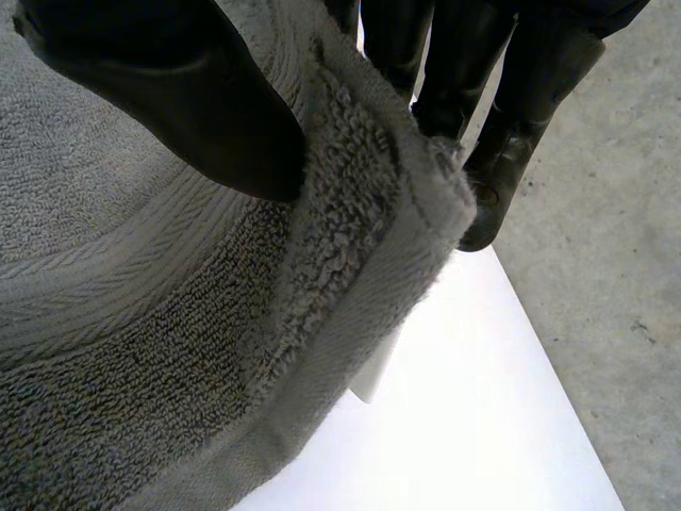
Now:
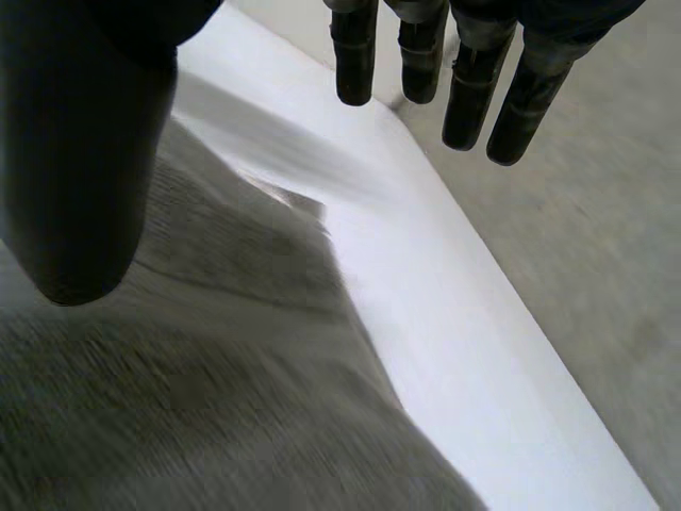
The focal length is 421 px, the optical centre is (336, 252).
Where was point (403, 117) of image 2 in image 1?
out of view
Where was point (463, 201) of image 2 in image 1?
out of view
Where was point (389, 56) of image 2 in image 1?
out of view
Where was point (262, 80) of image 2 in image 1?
out of view
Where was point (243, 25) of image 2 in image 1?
out of view
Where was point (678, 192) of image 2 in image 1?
out of view
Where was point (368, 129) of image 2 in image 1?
out of view
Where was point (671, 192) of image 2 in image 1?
out of view
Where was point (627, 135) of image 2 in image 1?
out of view
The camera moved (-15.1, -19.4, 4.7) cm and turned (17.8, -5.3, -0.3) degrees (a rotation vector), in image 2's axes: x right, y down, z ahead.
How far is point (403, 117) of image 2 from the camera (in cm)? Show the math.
In image 1: out of view, so can't triangulate
Depth by eye ~ 86.2 cm
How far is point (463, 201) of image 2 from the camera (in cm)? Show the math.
In image 1: out of view, so can't triangulate
Depth by eye ~ 74.0 cm
